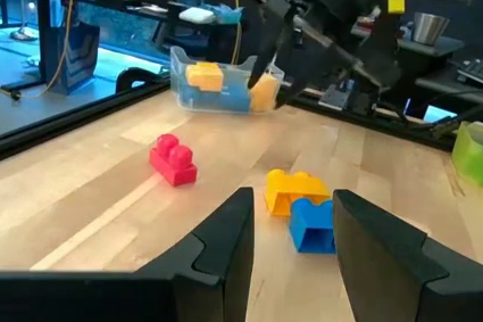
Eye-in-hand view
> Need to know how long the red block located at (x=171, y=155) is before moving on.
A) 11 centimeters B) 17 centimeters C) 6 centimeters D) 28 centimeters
C
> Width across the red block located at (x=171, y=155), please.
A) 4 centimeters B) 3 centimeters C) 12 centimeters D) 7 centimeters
A
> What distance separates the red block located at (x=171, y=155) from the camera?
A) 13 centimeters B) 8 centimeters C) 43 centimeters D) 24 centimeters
C
